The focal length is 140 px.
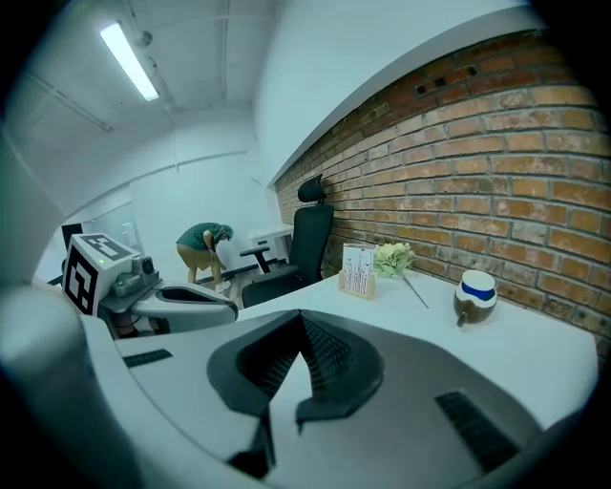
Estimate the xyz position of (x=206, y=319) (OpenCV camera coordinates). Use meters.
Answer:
(-0.095, 0.075, 0.113)

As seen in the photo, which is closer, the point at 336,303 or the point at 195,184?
the point at 336,303

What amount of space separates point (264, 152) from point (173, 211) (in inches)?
70.39

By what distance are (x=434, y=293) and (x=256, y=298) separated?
942mm

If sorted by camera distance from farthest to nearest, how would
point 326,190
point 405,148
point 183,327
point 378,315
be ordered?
point 326,190 > point 405,148 > point 378,315 > point 183,327

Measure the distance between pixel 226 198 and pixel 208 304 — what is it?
250.5 centimetres

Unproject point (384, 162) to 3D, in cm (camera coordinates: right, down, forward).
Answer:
(34.4, -34.3, 53.5)

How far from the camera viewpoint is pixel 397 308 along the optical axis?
0.297m

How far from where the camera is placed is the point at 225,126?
6.268ft

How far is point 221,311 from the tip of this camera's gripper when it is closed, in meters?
0.083

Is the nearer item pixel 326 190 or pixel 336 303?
pixel 336 303

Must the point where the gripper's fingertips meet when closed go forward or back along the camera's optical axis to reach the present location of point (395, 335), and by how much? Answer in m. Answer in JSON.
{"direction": "back", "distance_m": 0.042}

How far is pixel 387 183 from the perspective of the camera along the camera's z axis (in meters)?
0.556

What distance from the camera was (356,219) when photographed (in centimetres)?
79.9

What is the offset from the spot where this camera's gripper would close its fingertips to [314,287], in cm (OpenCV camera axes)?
(3.8, 9.8, 36.0)

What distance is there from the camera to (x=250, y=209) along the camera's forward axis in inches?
92.67

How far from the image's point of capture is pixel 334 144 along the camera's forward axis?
2.565ft

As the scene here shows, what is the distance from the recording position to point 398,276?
41.3 cm

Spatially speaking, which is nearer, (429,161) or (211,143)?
(429,161)

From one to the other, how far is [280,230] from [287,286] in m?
0.910

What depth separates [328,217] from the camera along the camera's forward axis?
0.817 metres

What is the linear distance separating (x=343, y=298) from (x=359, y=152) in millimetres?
685

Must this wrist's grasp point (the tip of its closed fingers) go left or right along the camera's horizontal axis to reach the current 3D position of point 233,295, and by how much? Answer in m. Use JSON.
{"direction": "left", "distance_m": 0.985}

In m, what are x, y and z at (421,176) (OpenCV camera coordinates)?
(0.417, -0.235, 0.408)

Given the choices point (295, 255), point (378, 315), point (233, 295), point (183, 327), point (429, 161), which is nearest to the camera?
point (183, 327)

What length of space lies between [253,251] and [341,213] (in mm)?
723

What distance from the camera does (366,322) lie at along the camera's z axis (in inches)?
11.17
